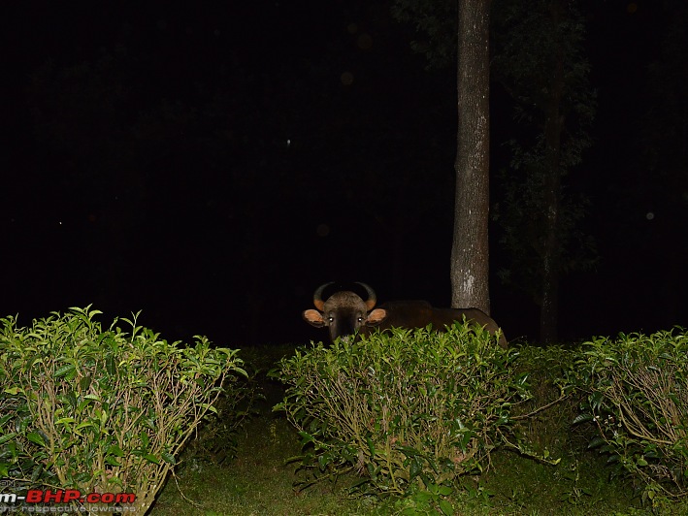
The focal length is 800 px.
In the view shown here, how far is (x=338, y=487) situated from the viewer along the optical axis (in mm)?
8937

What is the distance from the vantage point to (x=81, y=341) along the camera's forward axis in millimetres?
6014

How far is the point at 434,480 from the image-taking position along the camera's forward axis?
23.6ft

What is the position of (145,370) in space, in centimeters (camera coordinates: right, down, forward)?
(-157, 89, 629)

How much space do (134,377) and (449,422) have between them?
2800 mm

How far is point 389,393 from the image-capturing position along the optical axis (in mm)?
7267

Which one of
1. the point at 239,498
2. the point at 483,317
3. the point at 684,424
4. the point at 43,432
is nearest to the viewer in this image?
the point at 43,432

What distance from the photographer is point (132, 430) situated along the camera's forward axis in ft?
20.1

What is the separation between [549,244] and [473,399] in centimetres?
1456

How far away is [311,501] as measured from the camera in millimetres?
8374

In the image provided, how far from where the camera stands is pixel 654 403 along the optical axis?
7.35m

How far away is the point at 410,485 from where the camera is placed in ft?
22.9

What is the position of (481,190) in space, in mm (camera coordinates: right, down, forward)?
(2260, -1105, 13101)

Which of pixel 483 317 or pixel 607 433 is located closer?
pixel 607 433

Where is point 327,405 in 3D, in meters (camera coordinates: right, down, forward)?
(-0.16, 1.44, 7.74)

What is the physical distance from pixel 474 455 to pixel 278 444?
4.06m

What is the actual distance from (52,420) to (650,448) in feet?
16.6

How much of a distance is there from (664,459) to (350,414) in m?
3.01

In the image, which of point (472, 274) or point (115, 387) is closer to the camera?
point (115, 387)

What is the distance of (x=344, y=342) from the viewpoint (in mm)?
8125

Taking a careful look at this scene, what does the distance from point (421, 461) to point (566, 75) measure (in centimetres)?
1557

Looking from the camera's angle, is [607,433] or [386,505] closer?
[386,505]

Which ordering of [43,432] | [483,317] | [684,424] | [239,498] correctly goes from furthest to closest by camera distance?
[483,317] > [239,498] > [684,424] > [43,432]
